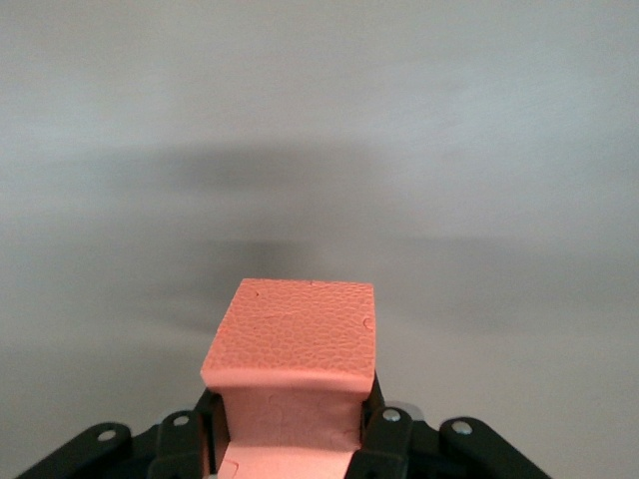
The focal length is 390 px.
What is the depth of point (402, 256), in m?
0.302
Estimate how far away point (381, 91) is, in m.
0.273
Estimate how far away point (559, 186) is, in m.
0.278
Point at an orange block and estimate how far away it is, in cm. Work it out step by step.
Position in the image: (290, 363)
Edges: (203, 379), (372, 379)
Span in the image = 372 - 203 = 169 px
True span ≈ 5.5 cm
Depth = focal length * true span / span in the image = 390 * 5.5 / 169 = 12.7 cm
